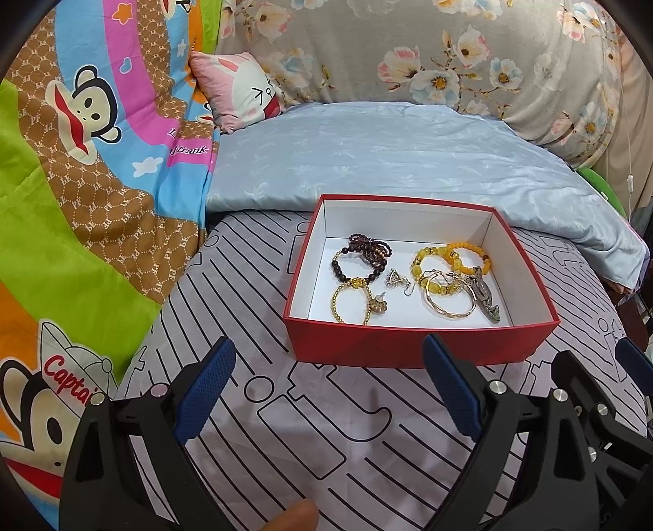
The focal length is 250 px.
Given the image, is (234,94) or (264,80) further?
(264,80)

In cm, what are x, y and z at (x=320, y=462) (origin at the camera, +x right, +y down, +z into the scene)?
(-0.4, 14.6, 14.4)

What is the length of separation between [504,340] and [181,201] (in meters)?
0.464

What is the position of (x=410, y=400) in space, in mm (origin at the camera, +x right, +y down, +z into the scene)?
(68, 110, 176)

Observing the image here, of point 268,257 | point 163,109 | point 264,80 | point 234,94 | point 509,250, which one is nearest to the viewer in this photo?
point 509,250

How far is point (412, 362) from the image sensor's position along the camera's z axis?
18.7 centimetres

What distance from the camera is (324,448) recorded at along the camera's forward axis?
0.152 m

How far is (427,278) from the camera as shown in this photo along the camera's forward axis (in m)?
0.263

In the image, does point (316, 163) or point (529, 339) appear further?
point (316, 163)

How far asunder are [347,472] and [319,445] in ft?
0.101

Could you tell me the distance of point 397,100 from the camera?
88.0 centimetres

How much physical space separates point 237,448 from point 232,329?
0.119 m

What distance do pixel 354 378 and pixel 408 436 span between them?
0.069 meters

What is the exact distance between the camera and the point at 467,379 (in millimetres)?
72

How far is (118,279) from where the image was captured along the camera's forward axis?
254mm

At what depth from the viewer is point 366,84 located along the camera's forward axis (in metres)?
0.842

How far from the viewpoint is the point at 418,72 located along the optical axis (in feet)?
2.472
